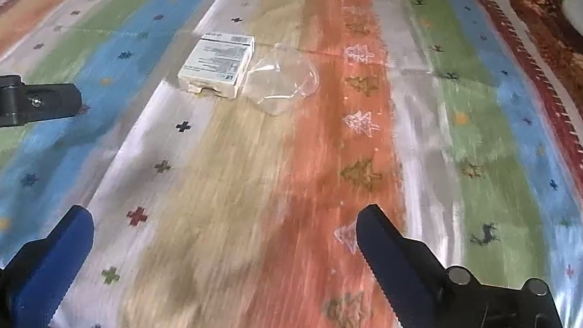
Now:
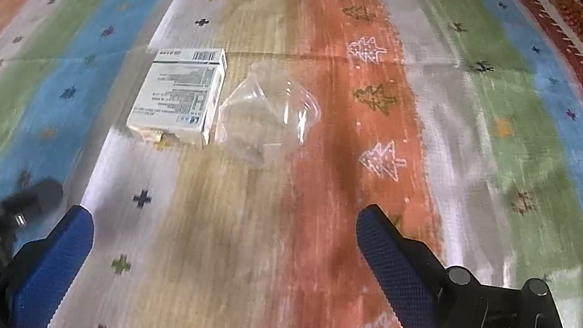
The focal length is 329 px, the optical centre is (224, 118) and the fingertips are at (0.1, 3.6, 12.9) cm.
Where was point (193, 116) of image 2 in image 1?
[228, 75]
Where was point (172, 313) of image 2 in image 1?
[200, 199]
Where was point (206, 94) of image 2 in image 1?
[239, 63]
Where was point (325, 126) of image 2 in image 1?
[321, 96]
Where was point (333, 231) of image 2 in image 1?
[320, 162]
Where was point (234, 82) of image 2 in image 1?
[258, 61]
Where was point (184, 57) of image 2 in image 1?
[224, 38]
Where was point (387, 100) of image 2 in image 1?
[369, 87]
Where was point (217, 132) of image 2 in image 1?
[244, 87]
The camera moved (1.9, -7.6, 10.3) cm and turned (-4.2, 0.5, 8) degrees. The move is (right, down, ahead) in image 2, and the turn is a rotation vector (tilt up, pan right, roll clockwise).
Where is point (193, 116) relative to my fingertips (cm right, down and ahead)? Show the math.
In image 1: (228, 75)
Lens distortion: small
Without the rotation = (228, 75) rotated by (4.2, -0.5, -8) degrees = (217, 50)
Parallax in y = 50 - 116 = -66 px
Pixels from centre = 50 - 118 = -68 px
Depth = (focal length * move down - pixels from centre * move ahead) / parallax = (329 * (-7.6) - (-68) * 10.3) / (-66) = (-2500.4 - (-700.4)) / (-66) = -1800 / (-66) = 27.3 cm
Right of the camera = (x - centre x) * depth / focal length = (193 - 224) * 27.3 / 329 = -2.6 cm
Down from the camera = (y - centre y) * depth / focal length = (116 - 118) * 27.3 / 329 = -0.2 cm
Offset = (right, down, depth) - fingertips = (-2.6, -0.2, 27.3) - (0.1, 3.6, 12.9) = (-2.7, -3.8, 14.4) cm
If I closed now, would that point be between the fingertips? no
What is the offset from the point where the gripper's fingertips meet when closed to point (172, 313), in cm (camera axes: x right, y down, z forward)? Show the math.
In image 1: (200, 199)
Lens distortion: too large to triangulate
Depth ≈ 19.1 cm
Right of the camera ≈ -3.5 cm
Down from the camera ≈ 13.1 cm
Offset = (right, down, depth) - fingertips = (-3.5, 13.1, 19.1) - (0.1, 3.6, 12.9) = (-3.6, 9.5, 6.2) cm
If I closed now, would that point be between the fingertips? no
